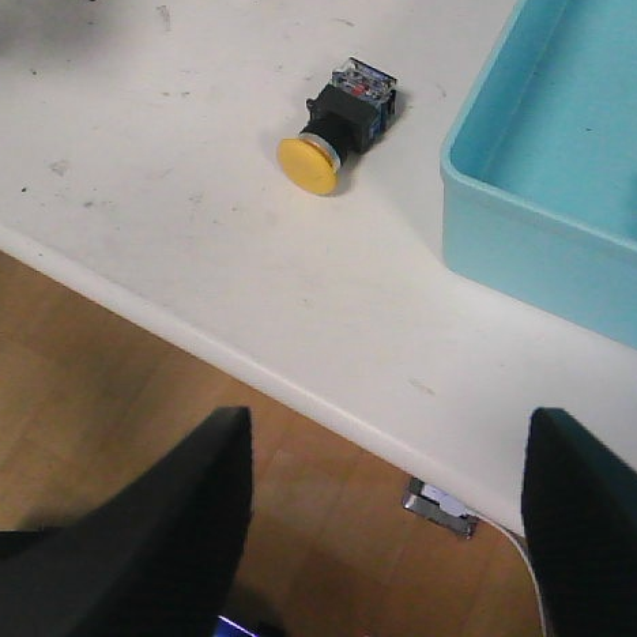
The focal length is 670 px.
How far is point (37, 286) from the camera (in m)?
1.200
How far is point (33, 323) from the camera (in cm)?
117.2
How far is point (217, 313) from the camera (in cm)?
35.8
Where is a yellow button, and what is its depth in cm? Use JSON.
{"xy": [305, 164], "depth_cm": 36.7}
